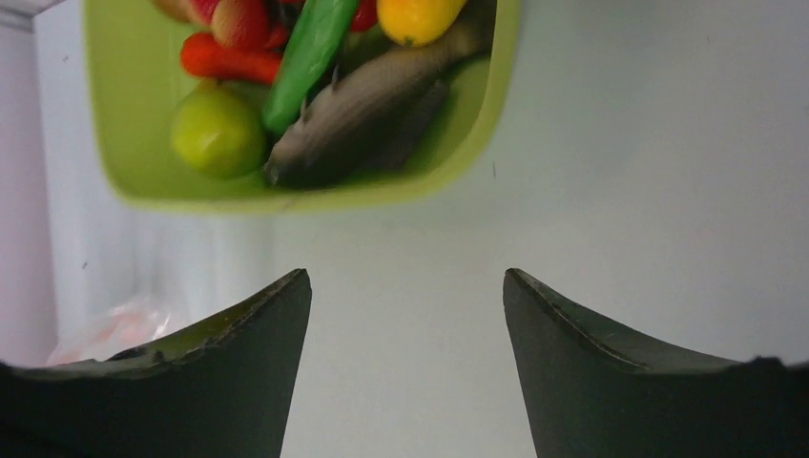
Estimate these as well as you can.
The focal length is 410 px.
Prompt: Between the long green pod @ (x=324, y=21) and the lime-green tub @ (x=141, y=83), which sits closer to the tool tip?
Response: the long green pod

